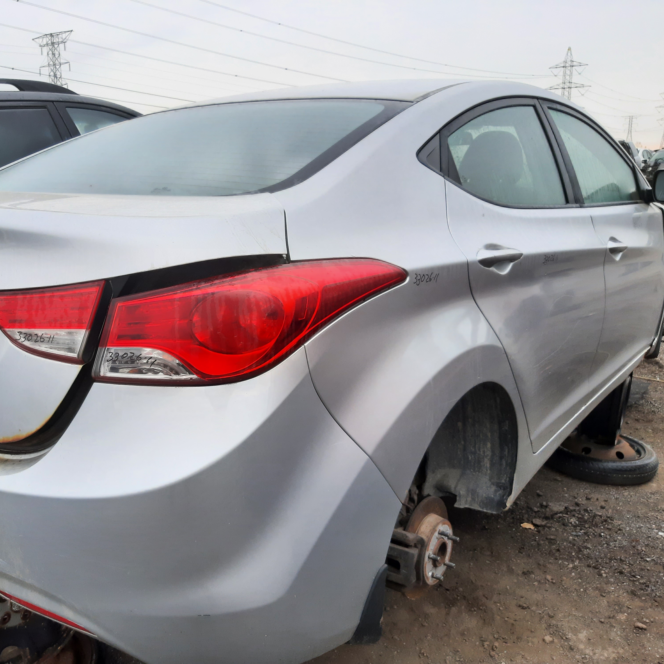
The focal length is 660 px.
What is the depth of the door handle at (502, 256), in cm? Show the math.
Endpoints: (478, 262), (521, 252)
Actual size ~ 10.3 cm
Size in the image = sqrt((521 - 478)**2 + (262 - 252)**2) = 44 px
Distance from the camera = focal length * actual size / size in the image = 660 * 10.3 / 44 = 154.5 cm
